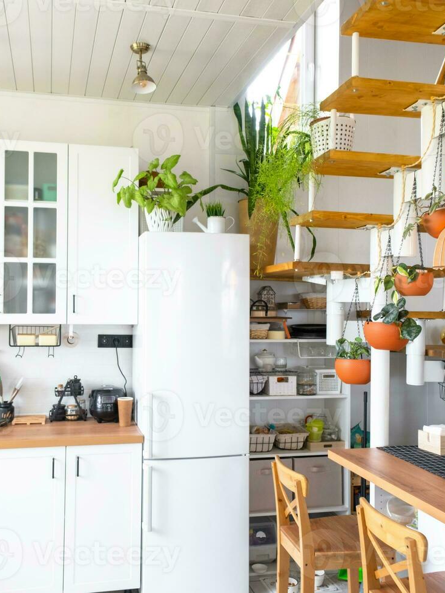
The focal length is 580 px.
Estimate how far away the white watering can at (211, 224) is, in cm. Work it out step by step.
Edges: (192, 221), (233, 221)
Actual size ≈ 22.9 cm
Apparent size = 233 − 192 = 41 px
Distance = focal length × actual size ÷ apparent size = 580 × 22.9 ÷ 41 = 324.0 cm
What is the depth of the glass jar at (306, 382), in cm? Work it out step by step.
Edges: (306, 366), (306, 395)
Actual size ≈ 18.5 cm
Apparent size = 395 − 366 = 29 px
Distance = focal length × actual size ÷ apparent size = 580 × 18.5 ÷ 29 = 370.0 cm
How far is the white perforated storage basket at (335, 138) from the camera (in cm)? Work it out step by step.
Edges: (309, 135), (354, 135)
Actual size ≈ 20.6 cm
Apparent size = 354 − 309 = 45 px
Distance = focal length × actual size ÷ apparent size = 580 × 20.6 ÷ 45 = 265.5 cm
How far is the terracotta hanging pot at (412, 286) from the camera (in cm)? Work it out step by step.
Edges: (394, 286), (433, 281)
Actual size ≈ 16.0 cm
Apparent size = √((433 − 394)² + (286 − 281)²) = 39 px
Distance = focal length × actual size ÷ apparent size = 580 × 16.0 ÷ 39 = 237.9 cm
